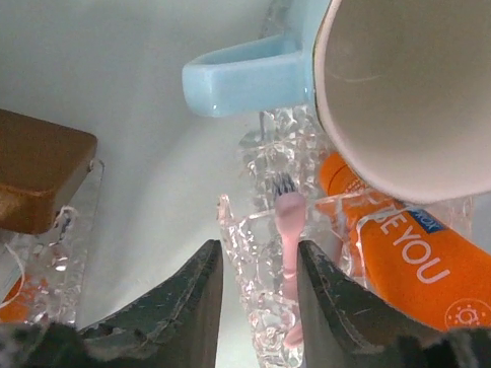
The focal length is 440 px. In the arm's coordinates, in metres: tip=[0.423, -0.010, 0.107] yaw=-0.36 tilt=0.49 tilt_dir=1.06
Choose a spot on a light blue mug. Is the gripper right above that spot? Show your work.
Light blue mug: at (443, 48)
Where the gripper would land: (244, 155)
Gap right in the image ≈ 0.075 m
Gap up in the image ≈ 0.060 m
Image right, in the arm's axes = (cos(yaw), sin(yaw)) = (cos(-0.36), sin(-0.36)) = (0.936, -0.352)
Image up, in the arm's axes = (-sin(yaw), cos(yaw)) = (0.352, 0.936)
Move = gap right × image right + gap up × image up = 0.075 × (0.936, -0.352) + 0.060 × (0.352, 0.936) = (0.091, 0.030) m
New position = tip + move = (0.423, -0.010) + (0.091, 0.030) = (0.514, 0.020) m
Distance to move = √(0.091² + 0.030²) = 0.096 m
Lined up (within 0.02 m)? 0.096 ≥ 0.02, so no
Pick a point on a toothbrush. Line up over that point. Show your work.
Toothbrush: at (290, 203)
Where the gripper would land: (244, 155)
Gap right in the image ≈ 0.011 m
Gap up in the image ≈ 0.014 m (as if seen from straight overhead; perspective puts the point's pixel below the landing spot)
Image right, in the arm's axes = (cos(yaw), sin(yaw)) = (cos(-0.36), sin(-0.36)) = (0.936, -0.352)
Image up, in the arm's axes = (-sin(yaw), cos(yaw)) = (0.352, 0.936)
Move = gap right × image right + gap up × image up = 0.011 × (0.936, -0.352) + 0.014 × (0.352, 0.936) = (0.015, 0.009) m
New position = tip + move = (0.423, -0.010) + (0.015, 0.009) = (0.438, -0.001) m
Distance to move = √(0.015² + 0.009²) = 0.017 m
Lined up before moving (within 0.02 m)? 0.017 < 0.02, so yes
